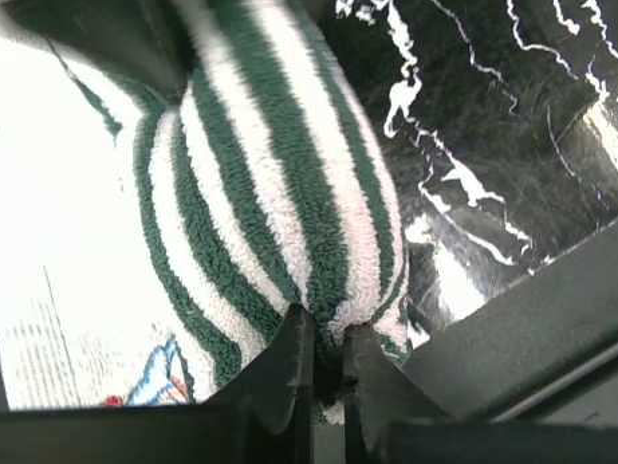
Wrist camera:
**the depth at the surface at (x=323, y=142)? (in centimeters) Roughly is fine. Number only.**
14

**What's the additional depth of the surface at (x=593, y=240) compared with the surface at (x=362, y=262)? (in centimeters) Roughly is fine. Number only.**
5

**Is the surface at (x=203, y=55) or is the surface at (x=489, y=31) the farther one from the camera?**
surface at (x=489, y=31)

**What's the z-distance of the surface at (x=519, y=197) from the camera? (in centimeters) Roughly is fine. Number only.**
18

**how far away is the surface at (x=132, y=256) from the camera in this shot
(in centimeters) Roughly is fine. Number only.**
20

